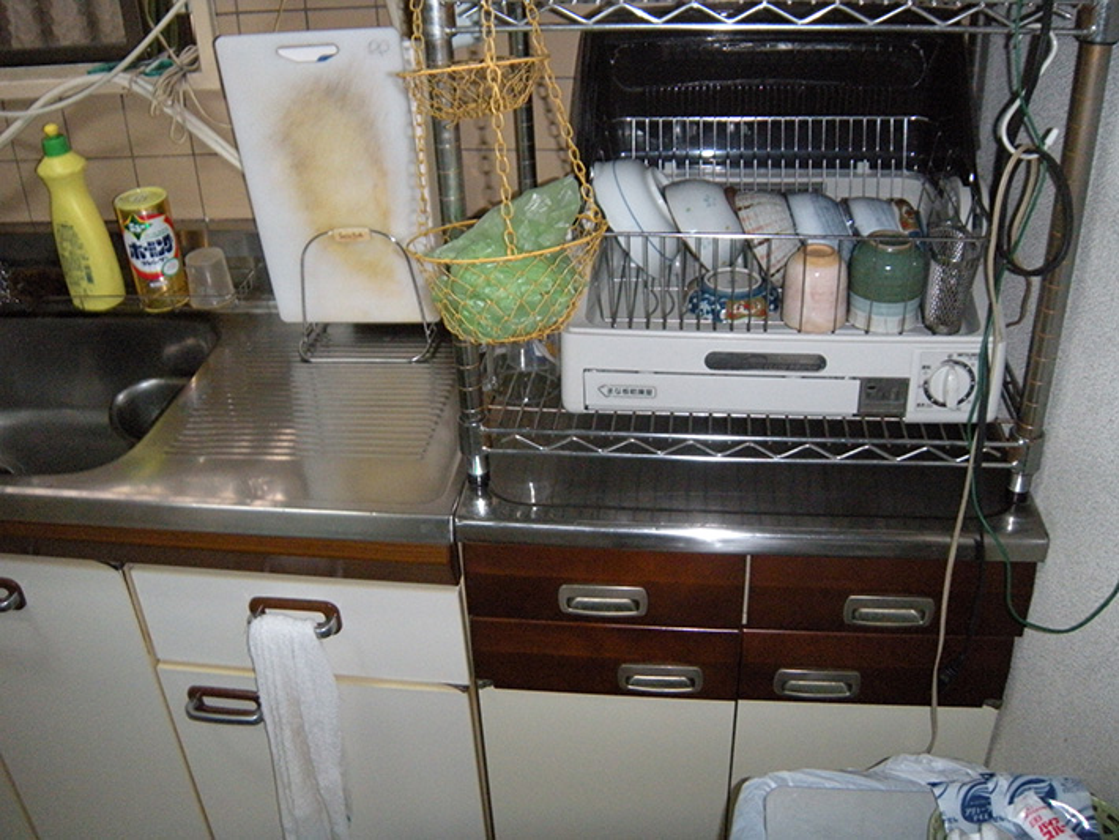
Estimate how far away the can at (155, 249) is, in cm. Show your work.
Edge pixels: (137, 188), (168, 311)
Real size ≈ 18.2 cm
Size in the image = √((168 − 137)² + (311 − 188)²) = 127 px
Focal length ≈ 1130 px
Depth = focal length × real size ÷ size in the image = 1130 × 18.2 ÷ 127 = 161.9 cm
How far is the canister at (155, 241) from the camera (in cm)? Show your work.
Edge pixels: (137, 188), (168, 311)
Real size ≈ 18.2 cm
Size in the image = √((168 − 137)² + (311 − 188)²) = 127 px
Depth = focal length × real size ÷ size in the image = 1130 × 18.2 ÷ 127 = 161.9 cm
